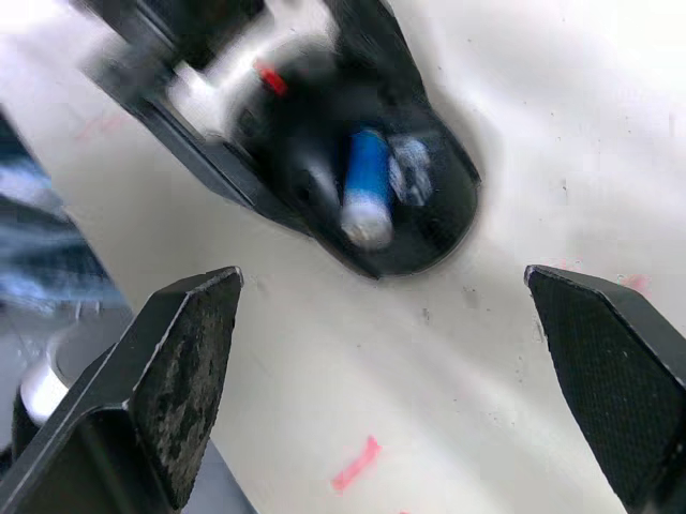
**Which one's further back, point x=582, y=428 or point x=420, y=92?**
point x=420, y=92

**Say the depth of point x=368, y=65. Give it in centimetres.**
15

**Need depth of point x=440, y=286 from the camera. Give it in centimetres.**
15

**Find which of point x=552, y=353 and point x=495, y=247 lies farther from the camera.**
point x=495, y=247

